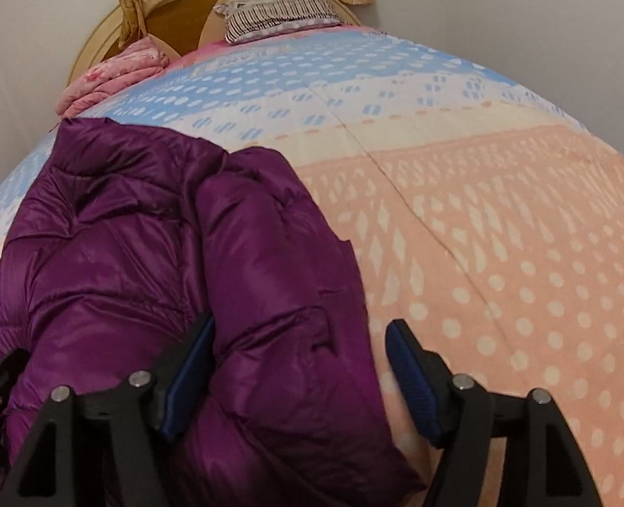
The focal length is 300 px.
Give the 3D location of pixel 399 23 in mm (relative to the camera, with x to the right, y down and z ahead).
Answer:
(539, -1352, 1301)

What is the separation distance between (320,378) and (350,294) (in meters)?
0.042

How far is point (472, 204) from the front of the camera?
17.6cm

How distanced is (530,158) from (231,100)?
16.09 inches

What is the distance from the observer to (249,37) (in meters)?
1.031

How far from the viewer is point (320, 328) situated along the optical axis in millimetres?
96

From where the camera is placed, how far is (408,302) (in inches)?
5.43

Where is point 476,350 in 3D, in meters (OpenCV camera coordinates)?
(0.072, 0.042, 0.110)

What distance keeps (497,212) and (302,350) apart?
157 mm

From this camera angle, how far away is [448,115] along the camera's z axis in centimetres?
27.2

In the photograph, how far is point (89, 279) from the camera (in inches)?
4.28

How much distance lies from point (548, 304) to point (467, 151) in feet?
0.519

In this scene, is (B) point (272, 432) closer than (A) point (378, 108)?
Yes

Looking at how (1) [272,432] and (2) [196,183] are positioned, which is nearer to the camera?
(1) [272,432]

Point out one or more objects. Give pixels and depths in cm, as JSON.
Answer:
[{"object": "purple jacket", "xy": [154, 264], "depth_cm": 12.7}, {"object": "bedspread", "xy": [524, 254], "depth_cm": 13.6}]

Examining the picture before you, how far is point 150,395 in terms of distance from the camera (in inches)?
2.55

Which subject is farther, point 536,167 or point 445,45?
point 445,45

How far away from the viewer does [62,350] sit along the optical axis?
8.5cm
